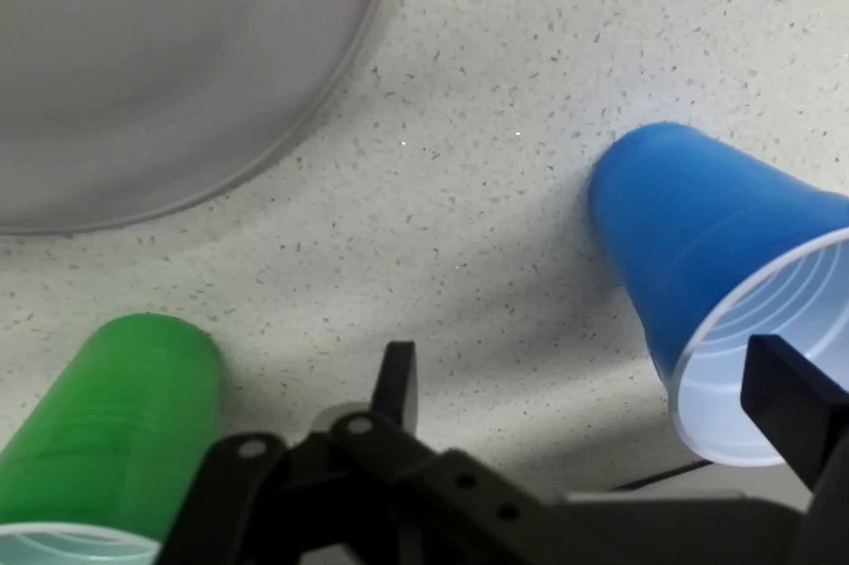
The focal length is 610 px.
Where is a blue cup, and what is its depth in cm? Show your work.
Location: (686, 225)
Opposite edges: (699, 455), (807, 184)
Apparent size = sqrt((807 - 699)**2 + (455 - 184)**2) = 292 px
Real size ~ 8.7 cm
Depth = focal length * real size / apparent size = 610 * 8.7 / 292 = 18.2 cm
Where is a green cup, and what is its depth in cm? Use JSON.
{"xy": [127, 416], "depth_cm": 20.8}
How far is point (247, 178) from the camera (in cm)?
23.8
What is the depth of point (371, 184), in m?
0.248
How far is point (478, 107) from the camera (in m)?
0.238
